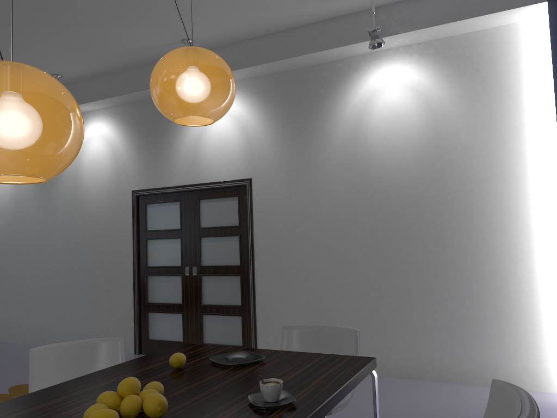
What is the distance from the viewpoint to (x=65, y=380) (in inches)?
107

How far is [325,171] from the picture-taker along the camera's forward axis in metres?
5.02

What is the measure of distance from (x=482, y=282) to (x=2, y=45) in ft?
17.5

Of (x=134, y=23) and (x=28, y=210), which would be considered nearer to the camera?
(x=134, y=23)

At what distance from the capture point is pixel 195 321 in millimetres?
5681

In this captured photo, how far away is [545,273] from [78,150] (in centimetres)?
401

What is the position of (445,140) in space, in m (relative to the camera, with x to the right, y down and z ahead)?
(1.55, -0.64, 4.50)

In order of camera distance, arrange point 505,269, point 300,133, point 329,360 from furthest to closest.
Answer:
point 300,133 > point 505,269 > point 329,360

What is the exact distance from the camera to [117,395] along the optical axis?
1599mm

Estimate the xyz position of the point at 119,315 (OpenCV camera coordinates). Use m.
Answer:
(-2.03, 1.36, 6.18)

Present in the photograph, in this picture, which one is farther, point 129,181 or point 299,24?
point 129,181

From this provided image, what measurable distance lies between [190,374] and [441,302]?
3030 mm

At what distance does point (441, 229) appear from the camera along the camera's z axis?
14.7 feet

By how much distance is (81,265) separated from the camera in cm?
652

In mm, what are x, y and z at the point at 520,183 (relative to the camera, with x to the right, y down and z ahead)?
(2111, -225, 4201)

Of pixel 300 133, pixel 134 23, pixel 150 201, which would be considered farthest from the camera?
pixel 150 201

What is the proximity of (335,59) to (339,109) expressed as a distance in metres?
0.53

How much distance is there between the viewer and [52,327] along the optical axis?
672 centimetres

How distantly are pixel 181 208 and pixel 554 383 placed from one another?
4181mm

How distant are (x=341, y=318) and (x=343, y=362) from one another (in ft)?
8.97

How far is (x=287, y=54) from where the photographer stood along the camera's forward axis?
16.2 ft

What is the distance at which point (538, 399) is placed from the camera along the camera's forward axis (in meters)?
3.88

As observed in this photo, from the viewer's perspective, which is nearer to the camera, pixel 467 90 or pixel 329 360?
pixel 329 360
